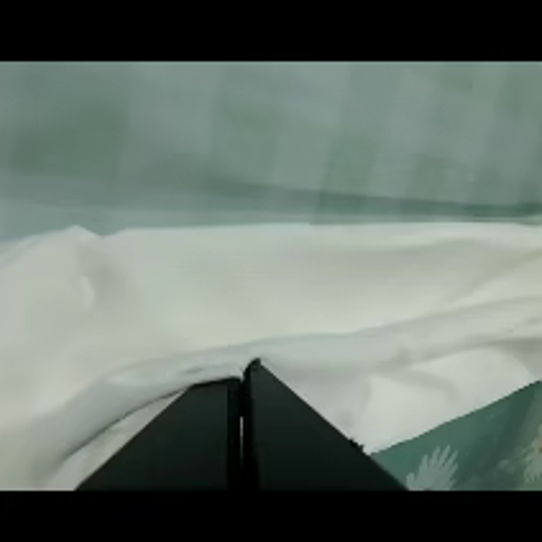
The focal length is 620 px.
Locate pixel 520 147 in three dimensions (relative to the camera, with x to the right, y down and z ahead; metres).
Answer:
(0.182, -0.091, 0.457)

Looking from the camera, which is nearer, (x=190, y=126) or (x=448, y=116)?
(x=190, y=126)

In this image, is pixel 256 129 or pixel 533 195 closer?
pixel 256 129

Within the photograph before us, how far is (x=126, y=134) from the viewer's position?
22.7cm

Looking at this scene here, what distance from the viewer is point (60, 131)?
20.8 cm

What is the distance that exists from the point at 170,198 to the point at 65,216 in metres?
0.05

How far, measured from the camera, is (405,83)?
13.26 inches

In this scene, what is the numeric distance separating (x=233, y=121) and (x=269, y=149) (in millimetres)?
26

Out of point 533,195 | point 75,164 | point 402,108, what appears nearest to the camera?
point 75,164

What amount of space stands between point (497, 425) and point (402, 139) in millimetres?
373

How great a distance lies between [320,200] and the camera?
1.042ft

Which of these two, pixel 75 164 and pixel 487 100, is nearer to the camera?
pixel 75 164

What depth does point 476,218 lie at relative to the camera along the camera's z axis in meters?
0.45

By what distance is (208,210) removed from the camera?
266mm

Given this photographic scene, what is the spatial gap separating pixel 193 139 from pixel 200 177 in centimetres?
1.7

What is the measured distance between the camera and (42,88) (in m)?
0.20

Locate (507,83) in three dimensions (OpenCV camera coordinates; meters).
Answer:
(0.156, -0.124, 0.414)

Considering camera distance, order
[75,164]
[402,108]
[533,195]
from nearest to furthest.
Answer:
[75,164]
[402,108]
[533,195]

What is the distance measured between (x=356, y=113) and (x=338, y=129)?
14mm

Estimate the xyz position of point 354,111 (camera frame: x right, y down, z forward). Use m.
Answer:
(0.042, -0.081, 0.315)

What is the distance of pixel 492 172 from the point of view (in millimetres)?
439

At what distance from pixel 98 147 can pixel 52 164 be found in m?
0.02

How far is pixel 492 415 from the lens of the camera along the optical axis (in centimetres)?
58.9
